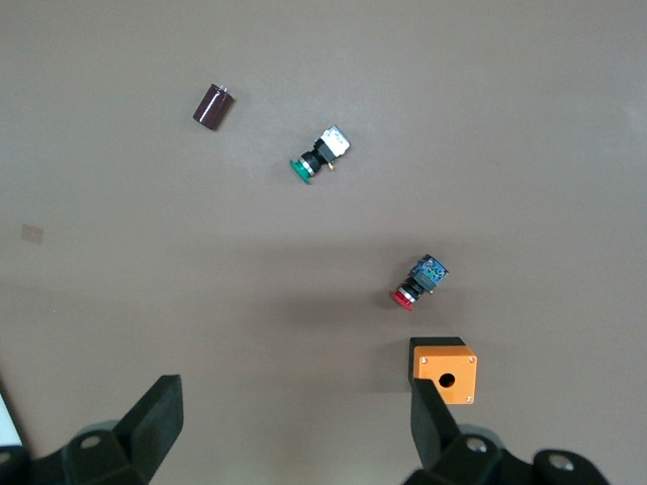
- measured depth of the spot at [125, 185]: 0.54 metres
- farther item, the spot at [106, 447] vs the spot at [342, 395]: the spot at [342, 395]
- the spot at [428, 333]–the spot at [106, 447] distance: 0.52 metres
- the spot at [329, 50] observed depth: 0.51 metres
- the spot at [79, 222] depth from viewpoint: 0.55 metres
- range to the spot at [428, 333]: 0.58 metres
